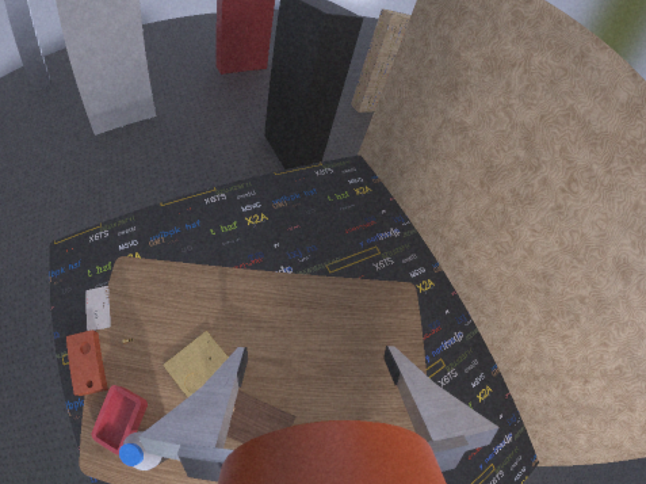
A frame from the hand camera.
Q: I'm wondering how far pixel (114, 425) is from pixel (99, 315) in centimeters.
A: 20.7 centimeters
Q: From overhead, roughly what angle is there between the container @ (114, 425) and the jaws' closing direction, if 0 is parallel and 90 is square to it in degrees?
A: 72 deg
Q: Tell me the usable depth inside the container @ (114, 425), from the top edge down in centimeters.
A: 2.6 centimeters
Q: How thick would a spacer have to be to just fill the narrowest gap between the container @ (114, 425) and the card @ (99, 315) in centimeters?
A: 11.4 centimeters
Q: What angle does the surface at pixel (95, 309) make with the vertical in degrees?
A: 90 deg
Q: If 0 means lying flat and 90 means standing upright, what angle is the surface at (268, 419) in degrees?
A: 0 deg
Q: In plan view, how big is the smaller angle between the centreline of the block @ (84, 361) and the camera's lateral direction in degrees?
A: 66 deg
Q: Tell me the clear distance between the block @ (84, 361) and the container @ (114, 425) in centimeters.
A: 1.7 centimeters
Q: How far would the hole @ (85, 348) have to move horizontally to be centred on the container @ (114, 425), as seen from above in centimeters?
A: 14.0 centimeters
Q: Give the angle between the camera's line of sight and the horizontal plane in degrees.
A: 55 deg
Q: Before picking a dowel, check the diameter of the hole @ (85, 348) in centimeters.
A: 2.3 centimeters
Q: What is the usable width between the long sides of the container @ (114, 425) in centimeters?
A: 4.6 centimeters
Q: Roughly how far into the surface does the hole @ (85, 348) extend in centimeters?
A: 0.9 centimeters
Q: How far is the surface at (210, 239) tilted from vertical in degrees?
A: 90 deg
